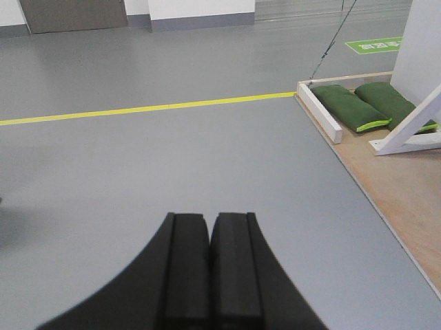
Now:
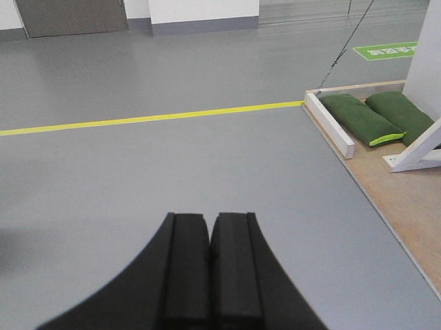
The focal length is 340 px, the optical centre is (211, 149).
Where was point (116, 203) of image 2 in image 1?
[118, 184]
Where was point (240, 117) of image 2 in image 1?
[235, 107]
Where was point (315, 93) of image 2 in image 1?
[307, 84]
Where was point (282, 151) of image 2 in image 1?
[275, 137]
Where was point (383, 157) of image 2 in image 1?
[369, 142]
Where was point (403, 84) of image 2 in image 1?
[390, 75]
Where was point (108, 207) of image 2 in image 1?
[111, 188]
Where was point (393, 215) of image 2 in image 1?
[376, 193]
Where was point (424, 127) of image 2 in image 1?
[407, 113]
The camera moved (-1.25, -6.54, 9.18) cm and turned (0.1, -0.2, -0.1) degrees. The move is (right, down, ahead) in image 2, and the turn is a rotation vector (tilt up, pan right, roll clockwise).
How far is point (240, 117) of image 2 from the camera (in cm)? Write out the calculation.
Match in image 1: (235, 107)
Lens distortion: small
Without the rotation = (235, 107) rotated by (-0.1, 0.2, 0.1) degrees = (236, 108)
Parallax in y = 108 − 117 = -9 px, too small to triangulate
Estimated depth ≈ 189.0 cm
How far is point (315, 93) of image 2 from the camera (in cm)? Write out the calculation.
Match in image 1: (307, 84)
Lens distortion: small
Without the rotation = (307, 84) rotated by (-0.1, 0.2, 0.1) degrees = (308, 85)
Parallax in y = 85 − 93 = -8 px, too small to triangulate
Estimated depth ≈ 188.3 cm
